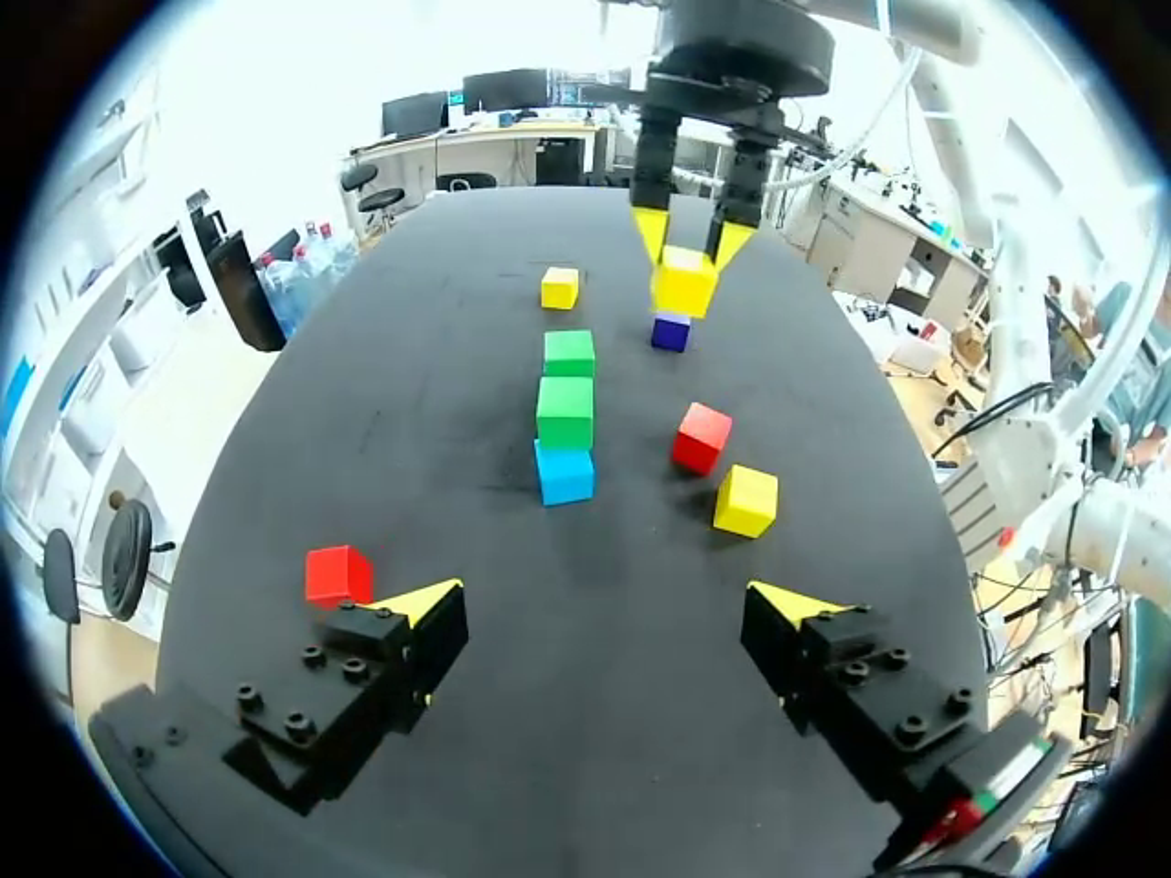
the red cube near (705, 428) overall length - 41 millimetres.
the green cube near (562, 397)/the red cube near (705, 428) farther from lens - The red cube.
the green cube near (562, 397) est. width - 29 millimetres.
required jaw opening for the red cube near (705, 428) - 29 millimetres.
